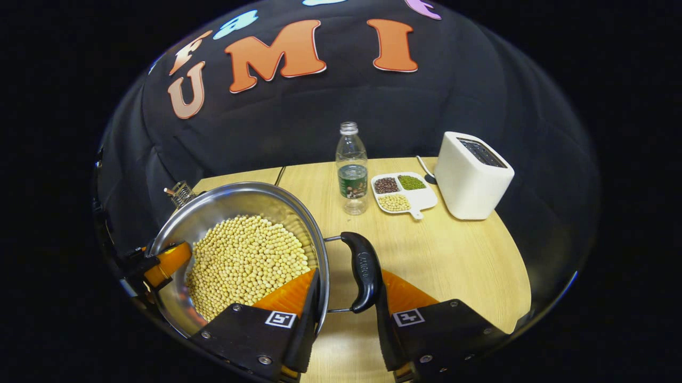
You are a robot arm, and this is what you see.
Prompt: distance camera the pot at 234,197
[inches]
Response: 8.2 inches.

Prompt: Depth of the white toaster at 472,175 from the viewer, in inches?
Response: 9.9 inches.

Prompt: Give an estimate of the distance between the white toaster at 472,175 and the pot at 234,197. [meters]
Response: 0.395 meters.

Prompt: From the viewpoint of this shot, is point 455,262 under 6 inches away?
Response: Nope.

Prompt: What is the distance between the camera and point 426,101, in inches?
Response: 17.4 inches.

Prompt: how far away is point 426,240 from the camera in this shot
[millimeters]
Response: 333 millimeters.

